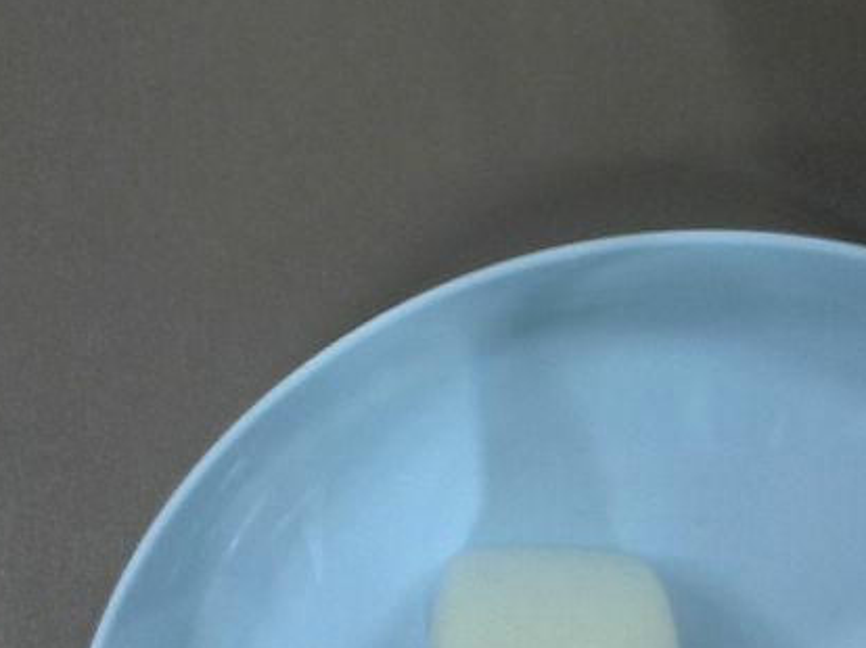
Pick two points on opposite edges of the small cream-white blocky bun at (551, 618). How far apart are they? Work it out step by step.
True size ≈ 3.3 cm
Endpoints: (431, 618), (670, 618)
Size in pixels = 670 − 431 = 239 px
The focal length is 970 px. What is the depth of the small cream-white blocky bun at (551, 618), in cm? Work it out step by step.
Distance = focal length × true size ÷ size in pixels = 970 × 3.3 ÷ 239 = 13.4 cm
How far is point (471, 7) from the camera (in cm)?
15.0
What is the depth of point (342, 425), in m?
0.146
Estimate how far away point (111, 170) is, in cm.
15.3
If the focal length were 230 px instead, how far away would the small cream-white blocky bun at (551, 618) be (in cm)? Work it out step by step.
Distance = focal length × true size ÷ size in pixels = 230 × 3.3 ÷ 239 = 3.2 cm
